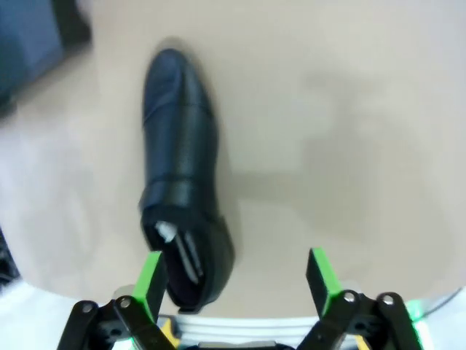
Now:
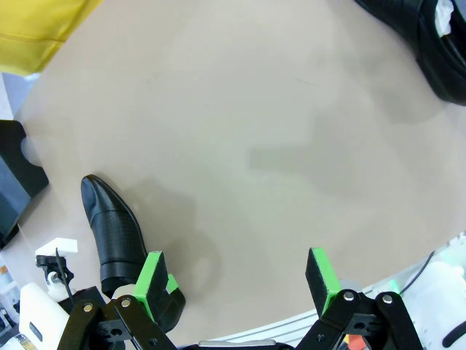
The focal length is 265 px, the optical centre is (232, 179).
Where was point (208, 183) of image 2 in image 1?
[343, 120]
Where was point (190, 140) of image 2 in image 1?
[341, 60]
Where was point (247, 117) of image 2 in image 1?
[413, 68]
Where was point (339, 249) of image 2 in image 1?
[435, 246]
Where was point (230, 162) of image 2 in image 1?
[379, 106]
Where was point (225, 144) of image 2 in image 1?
[381, 84]
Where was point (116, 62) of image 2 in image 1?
out of view
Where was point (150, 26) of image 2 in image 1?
out of view
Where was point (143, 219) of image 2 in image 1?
[225, 136]
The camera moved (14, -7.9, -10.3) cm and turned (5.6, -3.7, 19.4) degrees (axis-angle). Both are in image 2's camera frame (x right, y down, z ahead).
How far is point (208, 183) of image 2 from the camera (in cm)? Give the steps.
Same point in image 1: (343, 120)
Lens distortion: too large to triangulate
Estimated depth ≈ 35.4 cm
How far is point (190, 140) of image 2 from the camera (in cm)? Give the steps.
Same point in image 1: (341, 60)
Lens distortion: too large to triangulate
Estimated depth ≈ 34.5 cm
